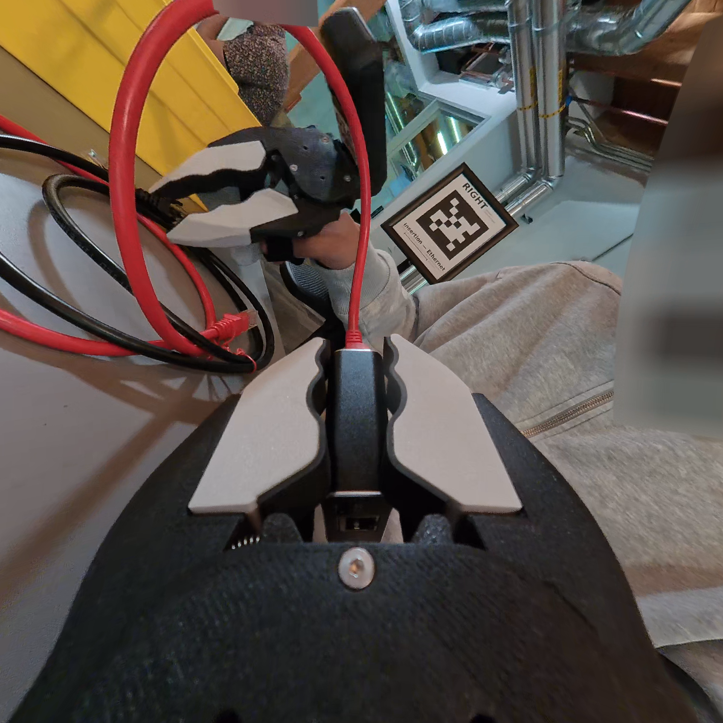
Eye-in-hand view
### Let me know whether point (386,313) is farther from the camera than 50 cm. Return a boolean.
false

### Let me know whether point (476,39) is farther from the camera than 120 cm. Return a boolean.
true

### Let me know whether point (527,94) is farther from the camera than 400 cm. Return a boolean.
false

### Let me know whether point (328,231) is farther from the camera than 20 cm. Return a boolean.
true

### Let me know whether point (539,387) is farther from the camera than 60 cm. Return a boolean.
false

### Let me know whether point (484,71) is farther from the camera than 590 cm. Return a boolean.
false

